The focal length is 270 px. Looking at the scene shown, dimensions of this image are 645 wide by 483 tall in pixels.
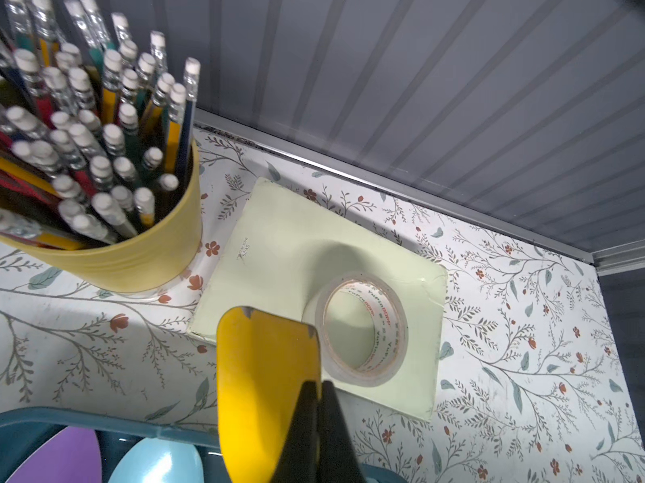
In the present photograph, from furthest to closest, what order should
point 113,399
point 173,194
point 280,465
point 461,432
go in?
point 461,432 → point 113,399 → point 173,194 → point 280,465

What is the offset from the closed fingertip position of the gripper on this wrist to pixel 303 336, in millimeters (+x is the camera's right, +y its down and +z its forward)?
(-5, -16, 8)

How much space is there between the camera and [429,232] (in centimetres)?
43.6

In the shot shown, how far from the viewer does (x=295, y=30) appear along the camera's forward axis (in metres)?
0.280

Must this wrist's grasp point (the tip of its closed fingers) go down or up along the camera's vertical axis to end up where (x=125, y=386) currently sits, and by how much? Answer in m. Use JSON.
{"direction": "down", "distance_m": 0.074}

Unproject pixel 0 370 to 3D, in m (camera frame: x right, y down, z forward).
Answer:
(-0.268, 0.100, 0.218)

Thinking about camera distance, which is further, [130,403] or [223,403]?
[130,403]

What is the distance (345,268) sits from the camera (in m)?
0.316

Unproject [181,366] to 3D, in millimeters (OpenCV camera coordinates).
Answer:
(-139, 115, 264)

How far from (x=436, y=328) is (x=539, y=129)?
270 millimetres

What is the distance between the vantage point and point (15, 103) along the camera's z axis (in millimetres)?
128

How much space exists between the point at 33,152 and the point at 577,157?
0.548 m

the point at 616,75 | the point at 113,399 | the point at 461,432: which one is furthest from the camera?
the point at 461,432

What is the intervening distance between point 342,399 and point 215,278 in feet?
0.622

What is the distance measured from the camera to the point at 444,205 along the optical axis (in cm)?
47.7

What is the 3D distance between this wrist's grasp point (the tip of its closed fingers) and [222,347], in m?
0.037

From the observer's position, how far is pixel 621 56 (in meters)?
0.267

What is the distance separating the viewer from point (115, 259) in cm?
15.1

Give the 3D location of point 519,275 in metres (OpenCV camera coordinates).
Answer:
(0.339, 0.055, 0.476)

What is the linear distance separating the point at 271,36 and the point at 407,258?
0.286 m

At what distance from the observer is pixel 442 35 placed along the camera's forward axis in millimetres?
270

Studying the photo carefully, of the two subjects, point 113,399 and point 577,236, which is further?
point 577,236

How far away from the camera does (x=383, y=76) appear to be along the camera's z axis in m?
0.313

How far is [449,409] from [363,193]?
0.294 metres

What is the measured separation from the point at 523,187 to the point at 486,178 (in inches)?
2.55

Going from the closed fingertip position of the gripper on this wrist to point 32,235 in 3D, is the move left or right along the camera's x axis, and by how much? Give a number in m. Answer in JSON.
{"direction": "left", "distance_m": 0.117}

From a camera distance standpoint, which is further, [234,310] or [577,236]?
[577,236]
